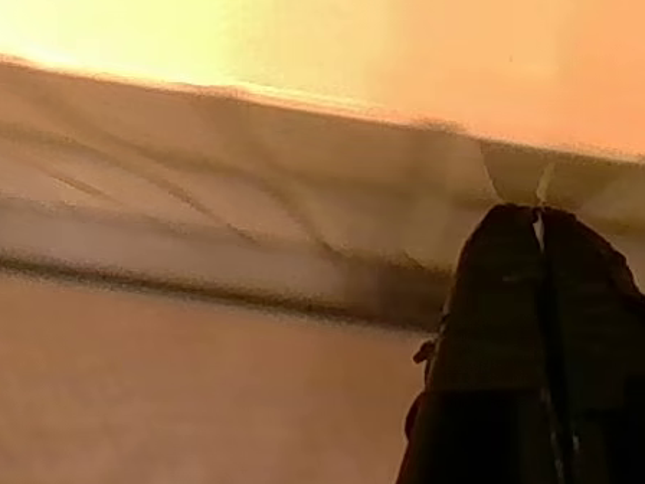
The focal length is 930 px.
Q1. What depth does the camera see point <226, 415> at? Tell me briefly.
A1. Around 0.509 meters.

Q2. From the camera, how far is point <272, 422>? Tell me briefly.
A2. 0.506 meters, roughly.

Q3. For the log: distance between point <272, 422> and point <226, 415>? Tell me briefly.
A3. 0.025 meters or so.

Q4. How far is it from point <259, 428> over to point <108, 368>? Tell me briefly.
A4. Straight line: 0.088 meters.

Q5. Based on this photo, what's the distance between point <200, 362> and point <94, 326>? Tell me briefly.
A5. I get 0.061 meters.

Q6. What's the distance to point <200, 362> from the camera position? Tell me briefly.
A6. Looks like 0.515 meters.

